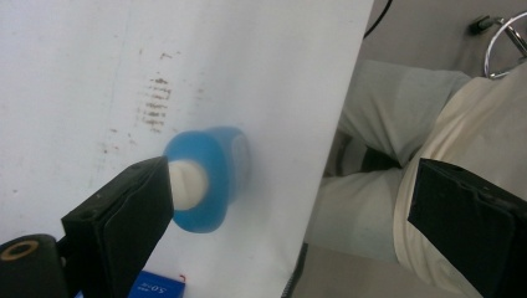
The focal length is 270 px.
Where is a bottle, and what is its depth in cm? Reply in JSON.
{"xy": [208, 153], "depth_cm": 19.4}
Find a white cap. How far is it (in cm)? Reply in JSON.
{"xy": [189, 180], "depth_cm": 16.8}
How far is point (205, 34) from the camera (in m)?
0.348
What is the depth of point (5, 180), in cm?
38.2
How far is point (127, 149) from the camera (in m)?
0.368
